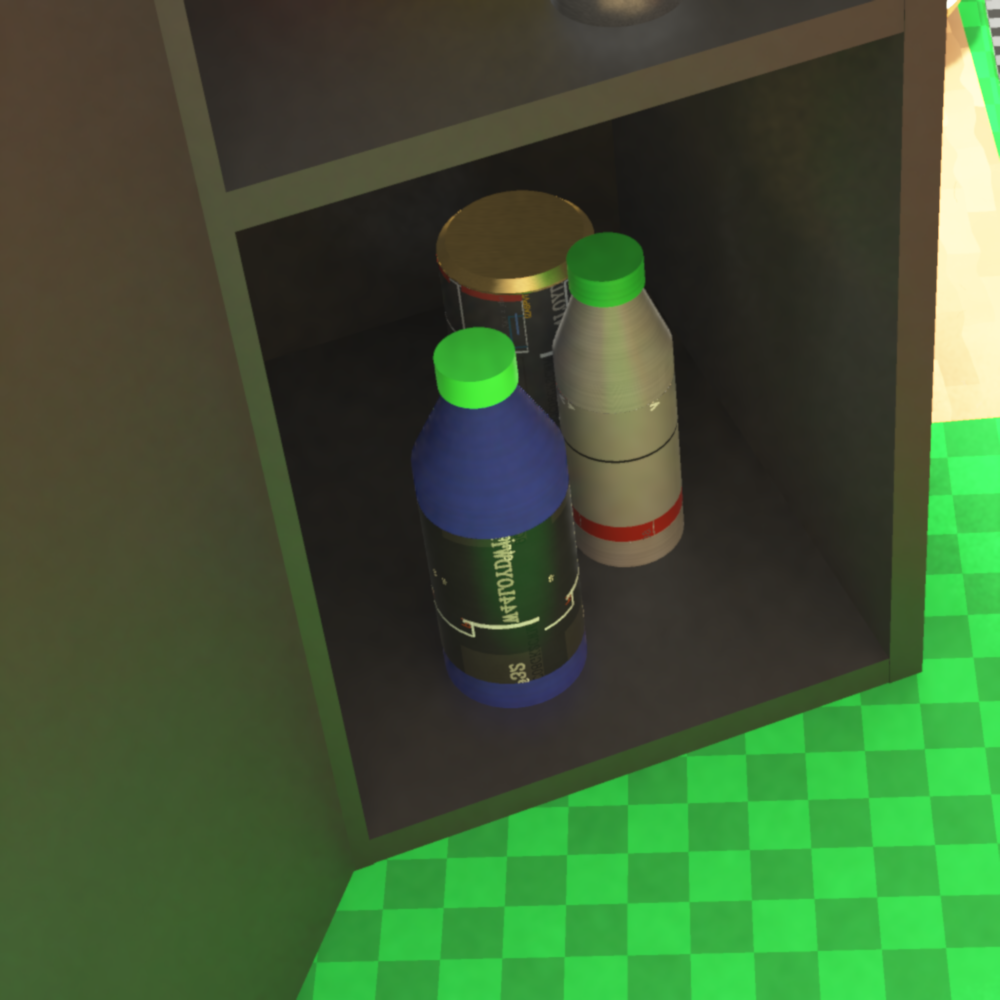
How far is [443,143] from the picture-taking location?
742mm

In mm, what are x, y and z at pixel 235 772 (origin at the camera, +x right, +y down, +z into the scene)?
(-89, 92, 821)

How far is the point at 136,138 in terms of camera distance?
677 mm

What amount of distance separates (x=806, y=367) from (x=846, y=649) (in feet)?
0.38

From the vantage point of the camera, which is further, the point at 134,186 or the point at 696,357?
the point at 696,357

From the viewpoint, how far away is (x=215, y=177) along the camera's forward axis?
721 mm

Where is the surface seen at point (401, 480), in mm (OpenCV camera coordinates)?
(-44, -9, 1089)

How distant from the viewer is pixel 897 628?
0.98 m

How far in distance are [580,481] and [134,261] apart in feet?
1.17

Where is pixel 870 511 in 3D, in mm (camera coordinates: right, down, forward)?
(145, 4, 953)

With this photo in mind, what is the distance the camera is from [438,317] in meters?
1.17

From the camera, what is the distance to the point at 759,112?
3.058ft

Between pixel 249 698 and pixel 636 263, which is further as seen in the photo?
pixel 636 263

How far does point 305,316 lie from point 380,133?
0.41 meters

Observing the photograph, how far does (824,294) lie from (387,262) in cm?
28.1

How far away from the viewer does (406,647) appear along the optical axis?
1018mm

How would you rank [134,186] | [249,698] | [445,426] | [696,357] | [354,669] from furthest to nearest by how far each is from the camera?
[696,357] > [354,669] > [445,426] > [249,698] > [134,186]

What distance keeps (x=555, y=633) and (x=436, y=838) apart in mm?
93

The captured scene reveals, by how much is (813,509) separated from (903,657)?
7.6cm

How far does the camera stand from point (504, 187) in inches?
44.77

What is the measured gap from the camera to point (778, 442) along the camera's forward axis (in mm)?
1041

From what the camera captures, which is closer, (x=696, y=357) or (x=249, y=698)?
(x=249, y=698)

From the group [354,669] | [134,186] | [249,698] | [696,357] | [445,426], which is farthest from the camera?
[696,357]
